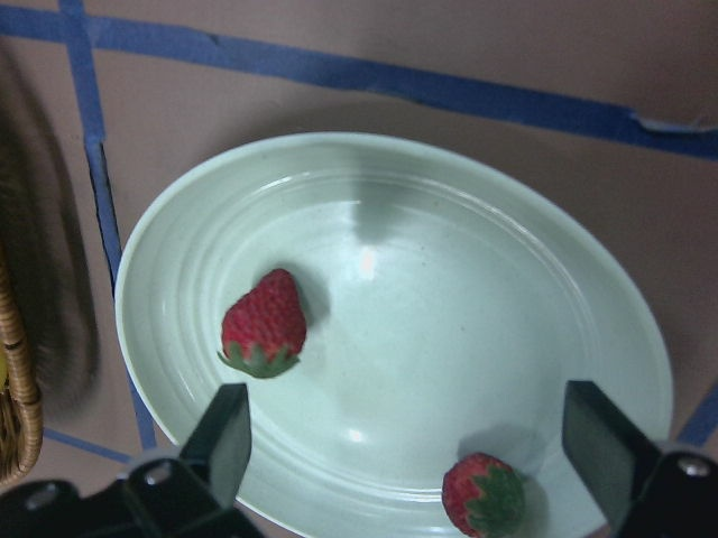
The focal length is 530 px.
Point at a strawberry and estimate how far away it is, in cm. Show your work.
Location: (263, 325)
Edges: (261, 377), (266, 275)
Span in the image = √((266 - 261)² + (377 - 275)²) = 102 px
True span ≈ 3.6 cm
Distance from the camera = focal length × true span / span in the image = 530 × 3.6 / 102 = 18.7 cm
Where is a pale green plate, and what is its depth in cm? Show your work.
Location: (457, 297)
Edges: (119, 335), (660, 335)
Span in the image = 660 - 119 = 541 px
True span ≈ 18.5 cm
Distance from the camera = focal length × true span / span in the image = 530 × 18.5 / 541 = 18.1 cm
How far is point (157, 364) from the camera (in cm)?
22.0
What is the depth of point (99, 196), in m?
0.205
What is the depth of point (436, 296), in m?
0.182
